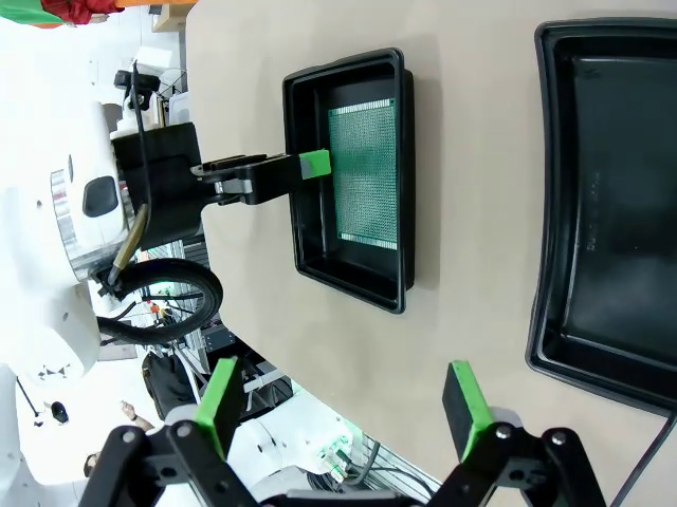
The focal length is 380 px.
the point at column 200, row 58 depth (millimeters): 519
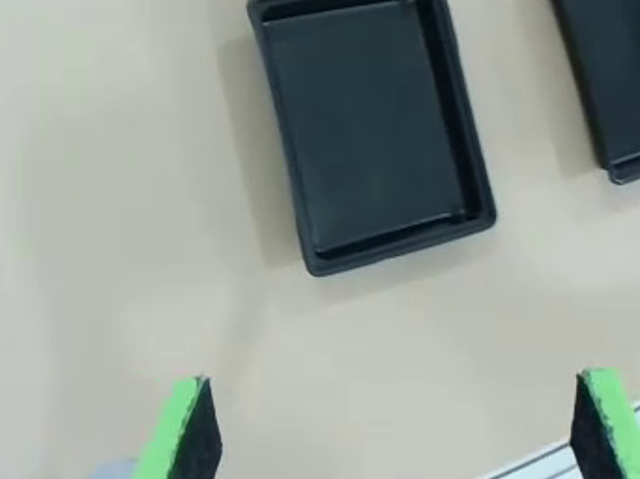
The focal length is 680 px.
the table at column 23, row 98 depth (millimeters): 422
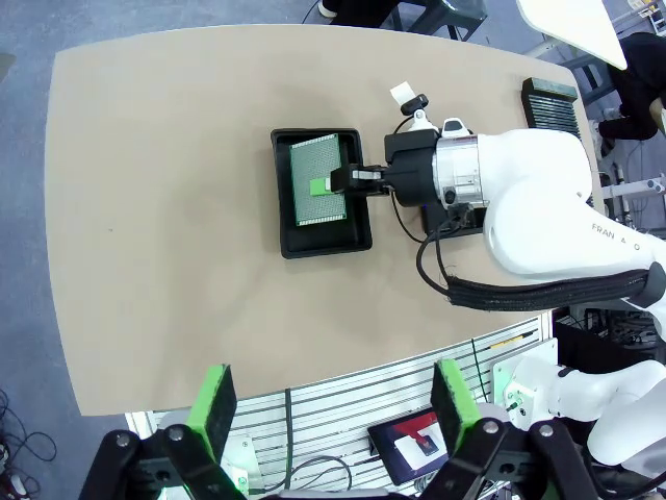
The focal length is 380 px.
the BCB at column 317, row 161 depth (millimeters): 508
